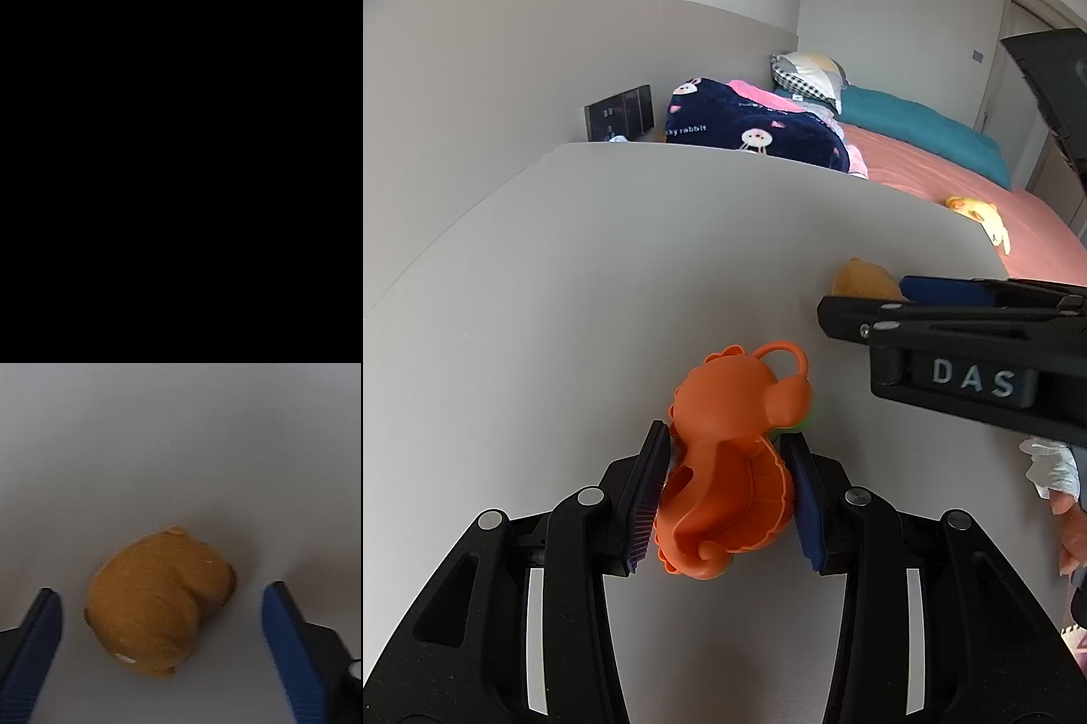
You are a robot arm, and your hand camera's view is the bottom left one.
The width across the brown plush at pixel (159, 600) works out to 3 cm.
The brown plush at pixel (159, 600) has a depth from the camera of 11 cm.
